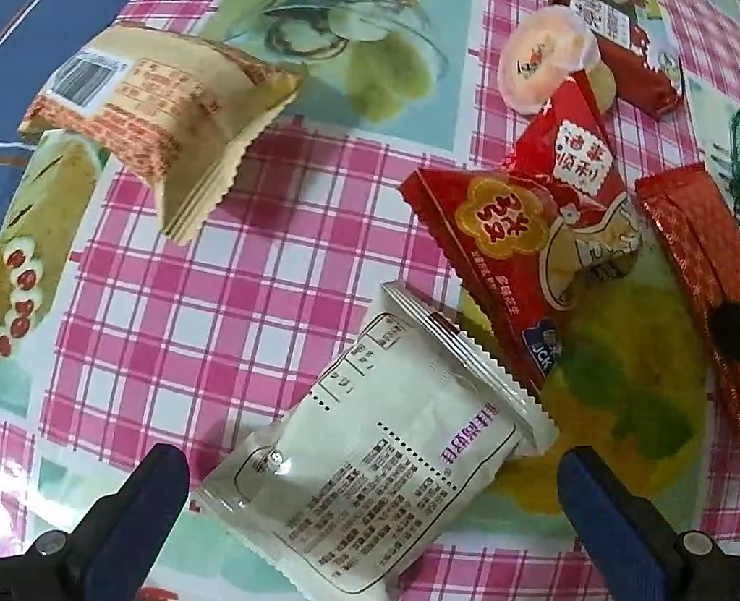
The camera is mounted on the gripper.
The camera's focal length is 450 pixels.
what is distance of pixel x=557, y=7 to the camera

around 12.9 cm

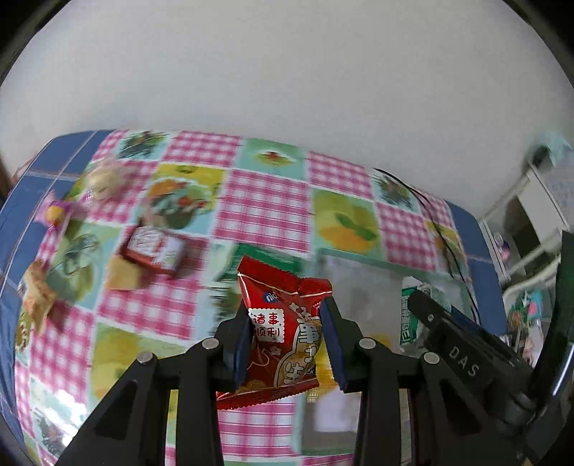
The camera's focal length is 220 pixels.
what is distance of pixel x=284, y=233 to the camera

around 28.0 cm

